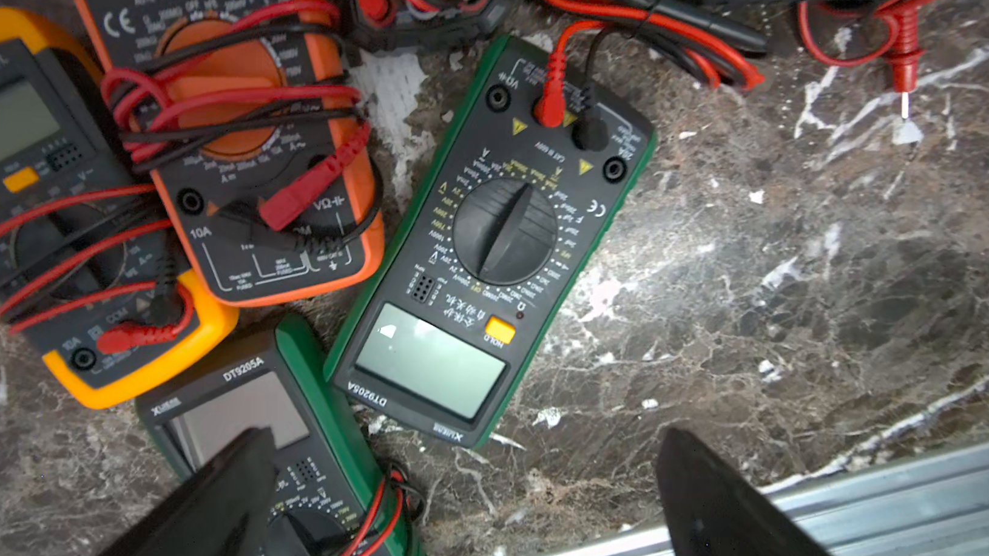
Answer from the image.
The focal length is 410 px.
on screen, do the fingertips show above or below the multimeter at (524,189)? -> Below
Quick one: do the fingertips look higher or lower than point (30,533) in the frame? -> Higher
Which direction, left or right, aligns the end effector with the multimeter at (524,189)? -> Right
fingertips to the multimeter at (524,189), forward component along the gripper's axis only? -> 9.2 centimetres
